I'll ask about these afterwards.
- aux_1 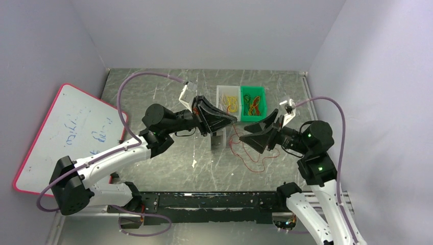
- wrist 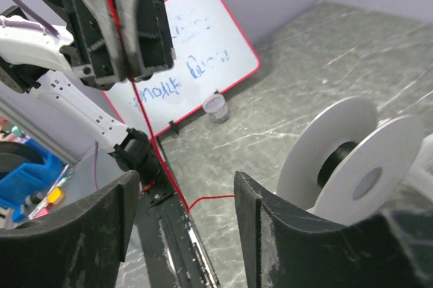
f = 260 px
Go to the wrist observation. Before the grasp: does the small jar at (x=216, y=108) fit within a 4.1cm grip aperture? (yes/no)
No
